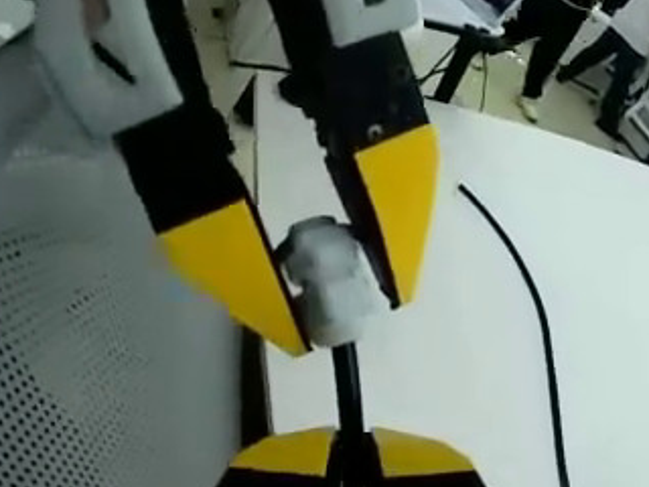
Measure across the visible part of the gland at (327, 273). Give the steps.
Real size ≈ 3.1 cm
Edge pixels: (305, 219), (354, 339)
Apparent size = √((354 − 305)² + (339 − 219)²) = 130 px
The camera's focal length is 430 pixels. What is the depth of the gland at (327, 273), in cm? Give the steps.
Depth = focal length × real size / apparent size = 430 × 3.1 / 130 = 10.3 cm
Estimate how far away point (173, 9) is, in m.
0.074
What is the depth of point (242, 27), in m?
1.693
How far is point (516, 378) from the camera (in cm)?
35.2
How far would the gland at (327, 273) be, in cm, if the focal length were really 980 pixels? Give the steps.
Depth = focal length × real size / apparent size = 980 × 3.1 / 130 = 23.4 cm
